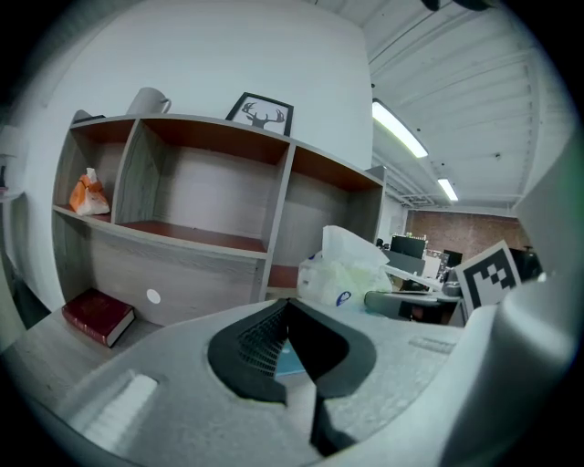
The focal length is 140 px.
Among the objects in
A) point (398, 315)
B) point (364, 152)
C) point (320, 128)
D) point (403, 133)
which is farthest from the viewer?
point (403, 133)

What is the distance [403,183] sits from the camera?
2759 millimetres

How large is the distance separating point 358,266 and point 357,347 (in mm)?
136

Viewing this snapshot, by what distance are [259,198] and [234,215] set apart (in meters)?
0.076

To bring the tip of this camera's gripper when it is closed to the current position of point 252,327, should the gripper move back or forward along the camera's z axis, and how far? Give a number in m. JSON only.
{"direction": "back", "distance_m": 0.045}

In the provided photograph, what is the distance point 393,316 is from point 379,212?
0.829ft

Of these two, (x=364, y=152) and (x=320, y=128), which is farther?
(x=364, y=152)

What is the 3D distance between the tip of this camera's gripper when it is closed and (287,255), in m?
0.275

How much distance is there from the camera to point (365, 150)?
0.426 metres

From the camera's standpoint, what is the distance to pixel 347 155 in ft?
1.318

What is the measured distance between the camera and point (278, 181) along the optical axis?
0.825ft

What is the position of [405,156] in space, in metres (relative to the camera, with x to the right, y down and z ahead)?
(2.204, -1.420, 1.969)

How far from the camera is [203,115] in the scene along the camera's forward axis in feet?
0.868

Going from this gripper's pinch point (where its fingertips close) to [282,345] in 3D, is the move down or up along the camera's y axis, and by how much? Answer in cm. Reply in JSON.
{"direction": "down", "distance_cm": 3.8}

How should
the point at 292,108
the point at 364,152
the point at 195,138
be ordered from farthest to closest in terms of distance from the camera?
1. the point at 364,152
2. the point at 292,108
3. the point at 195,138

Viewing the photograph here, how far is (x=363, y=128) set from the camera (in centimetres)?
41.7

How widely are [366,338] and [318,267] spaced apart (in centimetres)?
12.0

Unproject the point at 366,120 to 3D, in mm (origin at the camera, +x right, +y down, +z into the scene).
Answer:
(305, -439, 419)

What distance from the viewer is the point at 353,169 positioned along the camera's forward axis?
266 mm

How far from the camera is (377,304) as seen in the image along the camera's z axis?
5.94 inches

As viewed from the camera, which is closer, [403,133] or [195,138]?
[195,138]

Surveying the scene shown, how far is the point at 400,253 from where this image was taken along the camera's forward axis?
187.1 centimetres

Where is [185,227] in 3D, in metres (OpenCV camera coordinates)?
(-0.247, -0.008, 0.284)

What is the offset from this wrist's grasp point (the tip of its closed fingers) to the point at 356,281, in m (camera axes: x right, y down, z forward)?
(0.080, 0.013, 0.055)

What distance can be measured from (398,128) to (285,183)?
72.73 inches
